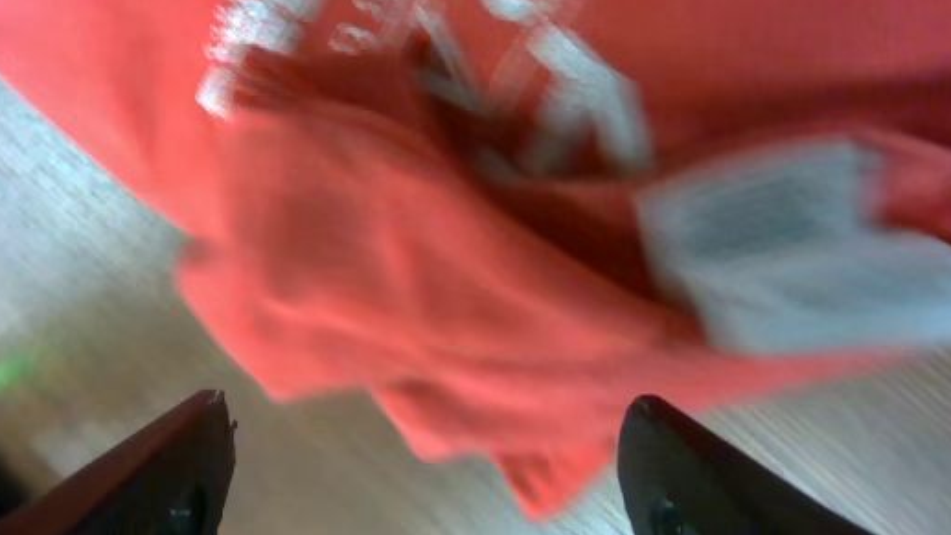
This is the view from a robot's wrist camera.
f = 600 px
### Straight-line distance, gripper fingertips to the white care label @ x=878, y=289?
Roughly 104 mm

